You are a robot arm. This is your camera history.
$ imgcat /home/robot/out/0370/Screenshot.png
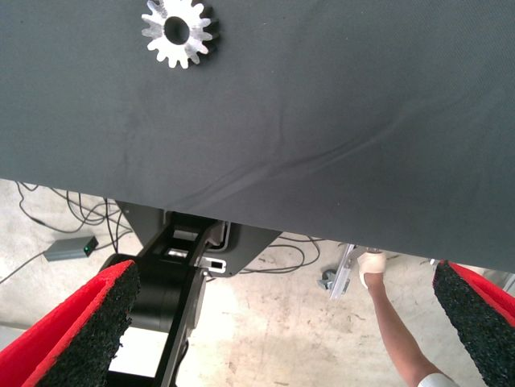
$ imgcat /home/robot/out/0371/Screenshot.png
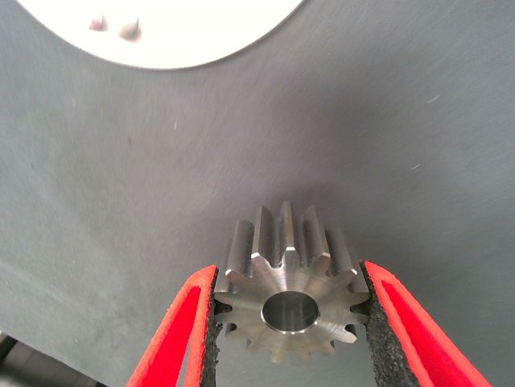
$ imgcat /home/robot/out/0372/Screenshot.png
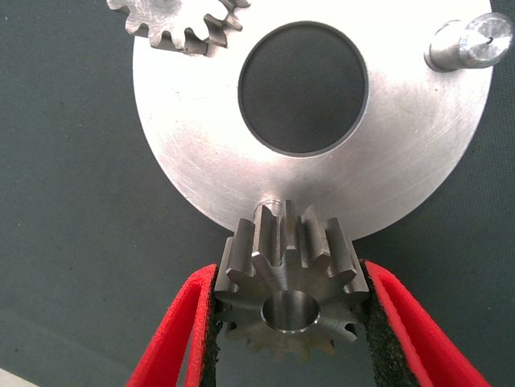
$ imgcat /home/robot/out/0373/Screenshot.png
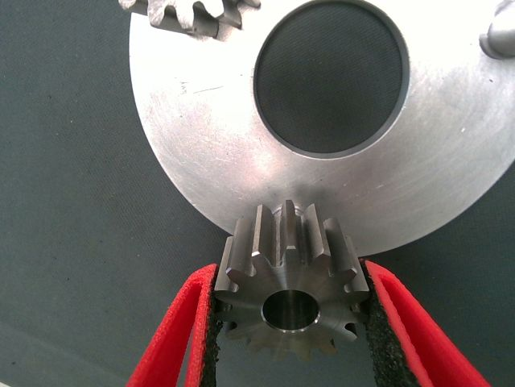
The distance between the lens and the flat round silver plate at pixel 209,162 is 11.5 cm.
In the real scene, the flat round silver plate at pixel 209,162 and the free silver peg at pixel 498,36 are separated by 9.5 cm, point to point.
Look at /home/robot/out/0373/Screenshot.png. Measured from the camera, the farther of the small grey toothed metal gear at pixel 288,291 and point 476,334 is point 476,334.
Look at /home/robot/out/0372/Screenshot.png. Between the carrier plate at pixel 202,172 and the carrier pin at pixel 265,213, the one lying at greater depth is the carrier plate.
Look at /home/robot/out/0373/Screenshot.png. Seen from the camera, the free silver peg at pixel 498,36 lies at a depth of 8.5 cm.
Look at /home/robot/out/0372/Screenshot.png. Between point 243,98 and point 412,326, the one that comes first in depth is point 412,326.
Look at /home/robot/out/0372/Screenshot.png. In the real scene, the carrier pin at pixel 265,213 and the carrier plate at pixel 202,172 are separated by 5.1 cm, point to point.
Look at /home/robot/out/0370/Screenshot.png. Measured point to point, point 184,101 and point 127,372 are 41.4 cm apart.
